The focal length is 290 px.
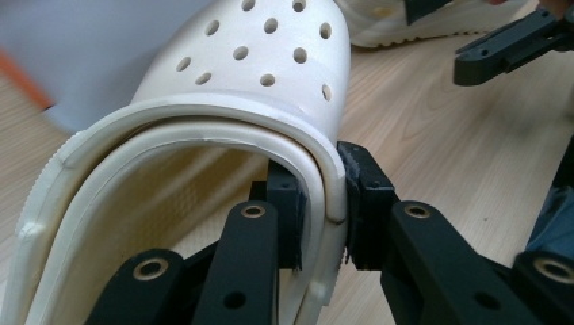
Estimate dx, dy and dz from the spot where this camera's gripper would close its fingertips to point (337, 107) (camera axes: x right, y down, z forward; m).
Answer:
(0.010, -0.023, 0.003)

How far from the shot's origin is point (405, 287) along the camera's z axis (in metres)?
0.068

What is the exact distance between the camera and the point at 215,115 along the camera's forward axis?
81mm

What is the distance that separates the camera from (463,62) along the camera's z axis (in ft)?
0.453

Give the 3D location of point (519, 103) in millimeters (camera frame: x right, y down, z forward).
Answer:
(231, -59, 290)

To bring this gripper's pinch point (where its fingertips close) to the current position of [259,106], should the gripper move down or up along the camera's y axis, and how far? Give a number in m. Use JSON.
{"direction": "up", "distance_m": 0.017}

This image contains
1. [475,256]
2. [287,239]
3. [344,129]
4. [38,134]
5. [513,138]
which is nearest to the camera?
[475,256]

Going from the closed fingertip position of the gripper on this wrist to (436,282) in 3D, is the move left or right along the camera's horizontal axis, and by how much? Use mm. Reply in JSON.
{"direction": "right", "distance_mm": 16}

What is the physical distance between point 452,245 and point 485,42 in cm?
11.8

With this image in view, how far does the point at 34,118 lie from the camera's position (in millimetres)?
174

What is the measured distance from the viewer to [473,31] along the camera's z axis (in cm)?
30.7

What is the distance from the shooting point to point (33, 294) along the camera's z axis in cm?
8.5

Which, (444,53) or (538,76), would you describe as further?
(538,76)

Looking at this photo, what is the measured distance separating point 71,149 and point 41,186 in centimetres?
1.3

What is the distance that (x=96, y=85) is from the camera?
18.2 centimetres

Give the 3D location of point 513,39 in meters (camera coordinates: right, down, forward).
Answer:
(0.102, -0.055, 0.131)

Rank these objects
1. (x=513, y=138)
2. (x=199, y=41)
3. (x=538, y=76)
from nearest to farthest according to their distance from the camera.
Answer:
(x=199, y=41) → (x=513, y=138) → (x=538, y=76)

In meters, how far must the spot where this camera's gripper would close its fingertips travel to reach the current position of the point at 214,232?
0.078

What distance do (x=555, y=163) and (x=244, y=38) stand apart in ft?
1.035

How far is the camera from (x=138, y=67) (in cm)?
19.4

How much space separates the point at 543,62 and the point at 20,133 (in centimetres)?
47.6

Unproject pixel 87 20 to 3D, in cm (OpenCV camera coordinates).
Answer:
(-13.5, -9.6, 19.7)

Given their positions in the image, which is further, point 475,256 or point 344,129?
point 344,129

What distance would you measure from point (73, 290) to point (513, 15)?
1.417ft

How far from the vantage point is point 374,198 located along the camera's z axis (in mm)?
77

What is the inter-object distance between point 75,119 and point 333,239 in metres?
0.166

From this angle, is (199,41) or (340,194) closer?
(340,194)
